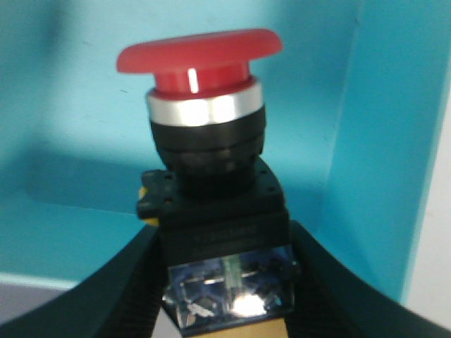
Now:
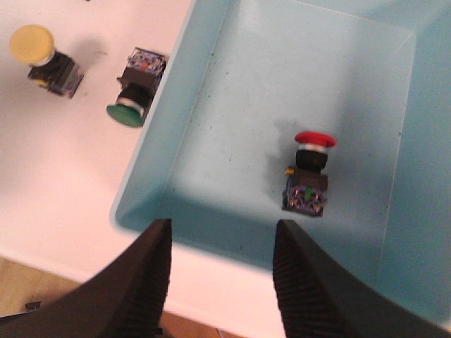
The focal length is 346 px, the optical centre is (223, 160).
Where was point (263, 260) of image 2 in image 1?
hidden
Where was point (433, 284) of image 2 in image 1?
[379, 251]
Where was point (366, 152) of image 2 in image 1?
[308, 58]
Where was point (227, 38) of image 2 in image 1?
out of view
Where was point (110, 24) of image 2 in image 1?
out of view
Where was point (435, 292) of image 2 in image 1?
[381, 264]
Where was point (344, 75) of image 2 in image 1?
out of view
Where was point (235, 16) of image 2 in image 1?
out of view
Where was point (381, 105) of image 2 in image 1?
out of view
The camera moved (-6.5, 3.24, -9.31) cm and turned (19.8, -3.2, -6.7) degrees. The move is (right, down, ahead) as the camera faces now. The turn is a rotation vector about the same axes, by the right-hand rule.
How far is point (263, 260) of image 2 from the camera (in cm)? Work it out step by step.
Match in image 1: hidden, so can't triangulate
Estimated depth ≈ 32.6 cm
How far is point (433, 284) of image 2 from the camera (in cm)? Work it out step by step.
Match in image 1: (379, 251)
Lens distortion: small
Without the rotation = (379, 251) rotated by (-19.8, 3.2, 6.7) degrees = (413, 428)
Shift in y = 428 - 284 = 144 px
Pixels from centre = 428 - 160 = 268 px
Depth = (focal length × move down - pixels from centre × move ahead) / shift = (346 × 3.24 - 268 × (-9.31)) / 144 = (1121.04 - (-2495.08)) / 144 = 3616.12 / 144 = 25.1 cm
